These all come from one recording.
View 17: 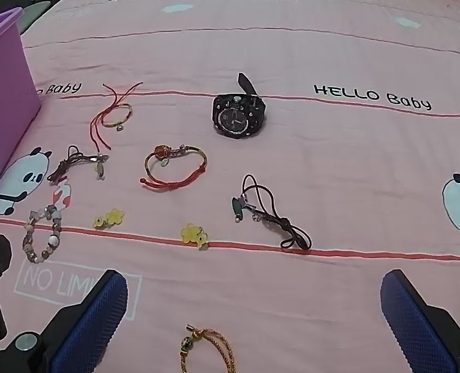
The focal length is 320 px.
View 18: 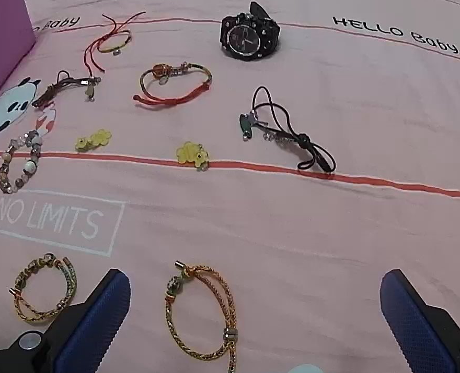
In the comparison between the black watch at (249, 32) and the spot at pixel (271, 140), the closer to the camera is the spot at pixel (271, 140).
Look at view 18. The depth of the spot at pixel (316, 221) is 21.9 centimeters.
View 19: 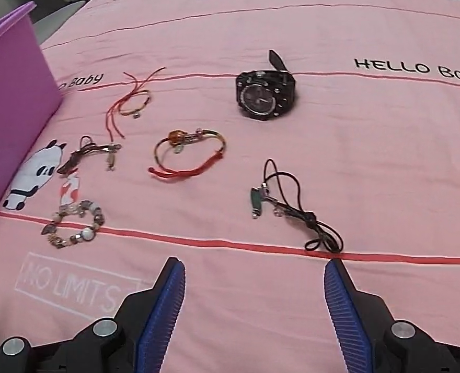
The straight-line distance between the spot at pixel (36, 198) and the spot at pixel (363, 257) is 36.2 centimeters.
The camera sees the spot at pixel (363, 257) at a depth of 21.5 centimeters.
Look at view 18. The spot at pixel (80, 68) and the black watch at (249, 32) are 21.0 centimeters apart.
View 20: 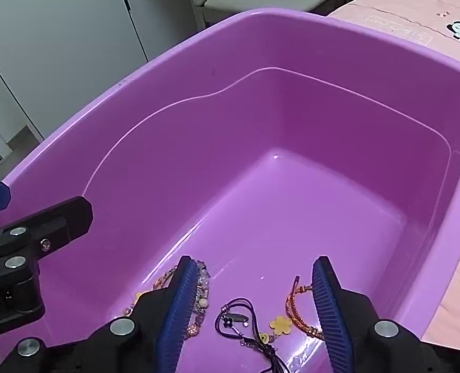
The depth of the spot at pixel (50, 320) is 22.3 centimeters.
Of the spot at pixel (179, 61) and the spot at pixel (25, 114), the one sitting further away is the spot at pixel (25, 114).
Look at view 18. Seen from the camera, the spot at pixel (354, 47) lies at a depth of 34.3 centimeters.
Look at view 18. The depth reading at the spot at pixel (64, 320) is 8.0 centimeters.
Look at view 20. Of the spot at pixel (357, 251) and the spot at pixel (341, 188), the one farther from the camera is the spot at pixel (341, 188).
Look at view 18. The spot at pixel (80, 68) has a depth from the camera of 35.0 centimeters.
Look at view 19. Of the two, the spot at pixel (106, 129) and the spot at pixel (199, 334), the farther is the spot at pixel (106, 129).
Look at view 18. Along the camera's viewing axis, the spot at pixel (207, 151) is 25.9 centimeters out.
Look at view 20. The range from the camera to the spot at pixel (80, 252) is 26.1 centimeters.
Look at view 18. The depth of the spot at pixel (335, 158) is 24.7 centimeters.
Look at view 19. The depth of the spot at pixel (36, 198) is 34.4 centimeters.
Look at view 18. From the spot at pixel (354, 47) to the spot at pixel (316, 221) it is 24.7 centimeters.
